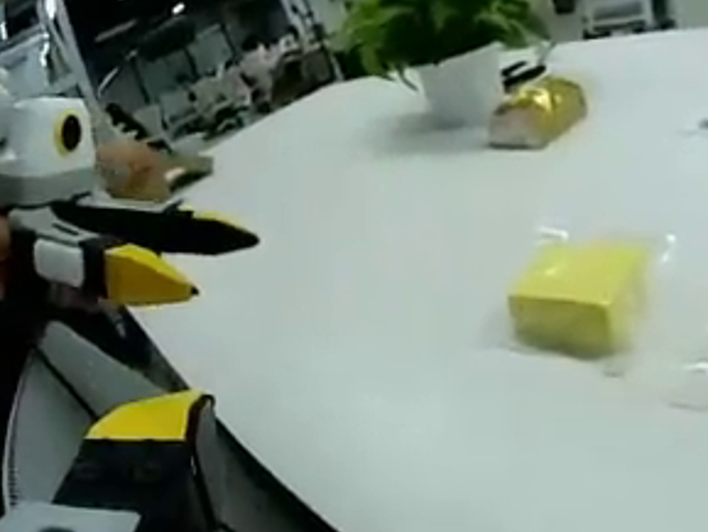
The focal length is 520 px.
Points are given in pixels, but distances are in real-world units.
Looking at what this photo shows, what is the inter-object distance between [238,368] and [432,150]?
1.680 feet

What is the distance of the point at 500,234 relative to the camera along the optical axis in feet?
1.717

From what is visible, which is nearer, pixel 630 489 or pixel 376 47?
pixel 630 489

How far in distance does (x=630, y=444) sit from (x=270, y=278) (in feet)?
1.599

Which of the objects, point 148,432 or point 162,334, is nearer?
point 148,432

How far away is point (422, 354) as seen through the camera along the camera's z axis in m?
0.415

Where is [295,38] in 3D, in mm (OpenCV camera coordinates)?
(-698, -2341, 5069)

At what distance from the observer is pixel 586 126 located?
2.191 ft

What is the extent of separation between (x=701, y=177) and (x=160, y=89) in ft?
18.976

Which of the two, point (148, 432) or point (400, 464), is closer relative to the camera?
point (148, 432)

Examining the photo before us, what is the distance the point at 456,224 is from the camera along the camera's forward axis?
1.905 ft

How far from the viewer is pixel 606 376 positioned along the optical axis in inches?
12.14

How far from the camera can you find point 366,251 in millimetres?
617

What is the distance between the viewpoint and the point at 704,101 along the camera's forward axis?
1.872 feet

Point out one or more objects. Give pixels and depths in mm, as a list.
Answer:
- plant (451,23): 763 mm
- square block (581,292): 326 mm

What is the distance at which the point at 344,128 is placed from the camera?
1.254 metres

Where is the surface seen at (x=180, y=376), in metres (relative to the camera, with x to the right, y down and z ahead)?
(-0.194, 0.124, 0.541)

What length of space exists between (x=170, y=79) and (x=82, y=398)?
569.4 centimetres
